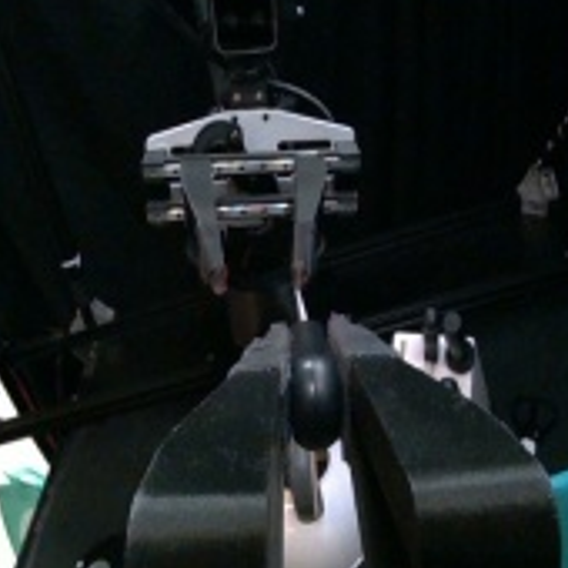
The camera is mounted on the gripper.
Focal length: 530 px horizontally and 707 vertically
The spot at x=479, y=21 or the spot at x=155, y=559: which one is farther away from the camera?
the spot at x=479, y=21

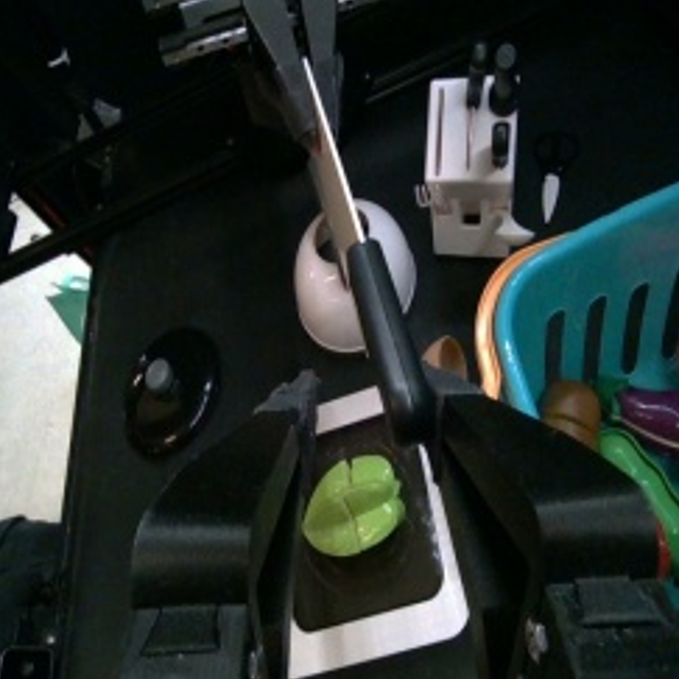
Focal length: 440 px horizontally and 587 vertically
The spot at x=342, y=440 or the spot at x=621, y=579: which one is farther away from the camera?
the spot at x=342, y=440

